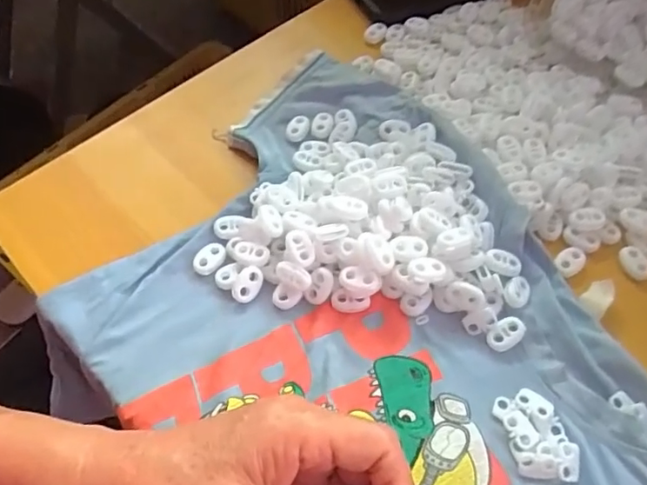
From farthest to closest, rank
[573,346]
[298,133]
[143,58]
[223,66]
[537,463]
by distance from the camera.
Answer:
[143,58]
[223,66]
[298,133]
[573,346]
[537,463]

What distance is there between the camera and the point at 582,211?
339 millimetres

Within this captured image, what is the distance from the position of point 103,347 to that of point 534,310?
0.248 meters

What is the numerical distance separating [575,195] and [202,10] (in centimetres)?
134.7

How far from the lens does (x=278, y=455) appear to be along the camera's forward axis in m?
0.209

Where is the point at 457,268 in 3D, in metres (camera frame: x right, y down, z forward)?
(0.079, 0.015, 0.314)

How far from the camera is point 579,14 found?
1.328 feet

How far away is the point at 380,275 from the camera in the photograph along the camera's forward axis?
1.012 ft

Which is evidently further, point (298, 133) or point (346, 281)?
point (298, 133)

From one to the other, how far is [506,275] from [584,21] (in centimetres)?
22.4

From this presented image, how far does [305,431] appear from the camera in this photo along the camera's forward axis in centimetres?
21.3

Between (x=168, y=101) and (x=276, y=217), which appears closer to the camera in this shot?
(x=276, y=217)

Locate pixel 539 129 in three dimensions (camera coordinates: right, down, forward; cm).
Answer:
(14.7, -7.7, 36.4)

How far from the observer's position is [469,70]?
0.407 m

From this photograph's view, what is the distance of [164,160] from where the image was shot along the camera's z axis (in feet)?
1.294

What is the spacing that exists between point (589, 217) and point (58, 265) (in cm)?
37.0

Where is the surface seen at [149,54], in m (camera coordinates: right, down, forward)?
(-0.394, -0.425, 1.207)

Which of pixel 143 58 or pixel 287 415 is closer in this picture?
pixel 287 415

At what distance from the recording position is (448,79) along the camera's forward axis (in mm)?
404

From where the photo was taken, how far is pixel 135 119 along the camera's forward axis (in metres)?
0.402

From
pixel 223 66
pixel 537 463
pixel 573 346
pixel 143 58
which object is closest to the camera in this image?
pixel 537 463

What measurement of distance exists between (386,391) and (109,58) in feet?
3.905

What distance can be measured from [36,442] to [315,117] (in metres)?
0.265
